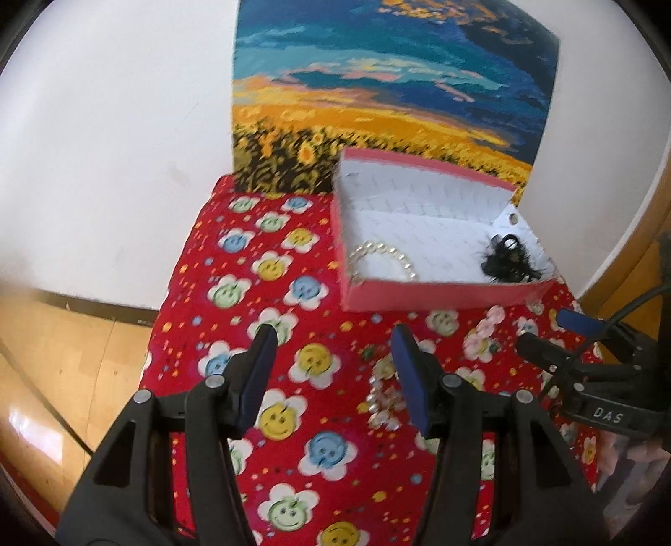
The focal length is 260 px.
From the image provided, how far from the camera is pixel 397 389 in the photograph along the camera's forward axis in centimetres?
18.5

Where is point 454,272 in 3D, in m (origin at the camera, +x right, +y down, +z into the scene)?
(0.144, 0.006, 0.277)

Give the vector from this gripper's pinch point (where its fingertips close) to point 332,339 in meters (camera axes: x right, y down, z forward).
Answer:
(0.001, 0.025, 0.079)

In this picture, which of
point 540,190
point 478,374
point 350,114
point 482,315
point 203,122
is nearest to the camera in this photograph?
point 478,374

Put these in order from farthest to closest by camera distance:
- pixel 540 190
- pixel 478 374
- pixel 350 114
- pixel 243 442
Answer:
pixel 540 190
pixel 350 114
pixel 478 374
pixel 243 442

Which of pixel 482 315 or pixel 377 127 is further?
pixel 377 127

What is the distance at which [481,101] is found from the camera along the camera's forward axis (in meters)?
0.264

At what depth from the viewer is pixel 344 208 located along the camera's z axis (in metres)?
0.334

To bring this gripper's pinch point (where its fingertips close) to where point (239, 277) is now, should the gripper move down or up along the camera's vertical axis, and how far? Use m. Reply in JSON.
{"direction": "up", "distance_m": 0.025}

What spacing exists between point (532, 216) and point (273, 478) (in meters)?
0.657

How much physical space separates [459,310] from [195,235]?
1.010 feet

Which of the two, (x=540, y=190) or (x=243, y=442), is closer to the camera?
(x=243, y=442)

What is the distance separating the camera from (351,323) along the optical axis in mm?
222

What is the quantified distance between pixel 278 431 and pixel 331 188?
0.306m

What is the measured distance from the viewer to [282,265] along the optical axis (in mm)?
259

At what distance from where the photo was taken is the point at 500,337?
8.83 inches

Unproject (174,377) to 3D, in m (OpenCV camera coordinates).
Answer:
(-0.125, 0.087, 0.164)

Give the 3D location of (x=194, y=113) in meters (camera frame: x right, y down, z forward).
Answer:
(-0.208, -0.235, 0.298)

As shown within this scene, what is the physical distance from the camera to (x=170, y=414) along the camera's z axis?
0.061 m

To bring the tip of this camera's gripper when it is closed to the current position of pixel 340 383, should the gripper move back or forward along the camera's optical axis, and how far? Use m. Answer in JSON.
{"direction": "forward", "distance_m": 0.054}

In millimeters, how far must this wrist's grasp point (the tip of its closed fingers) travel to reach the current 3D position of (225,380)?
66

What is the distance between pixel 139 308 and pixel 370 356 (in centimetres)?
77.1

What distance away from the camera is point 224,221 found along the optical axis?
0.296 meters

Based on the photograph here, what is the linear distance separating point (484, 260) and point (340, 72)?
0.994 feet

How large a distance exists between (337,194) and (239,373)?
8.70 inches

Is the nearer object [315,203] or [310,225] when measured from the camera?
[310,225]

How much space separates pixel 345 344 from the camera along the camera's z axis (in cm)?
20.8
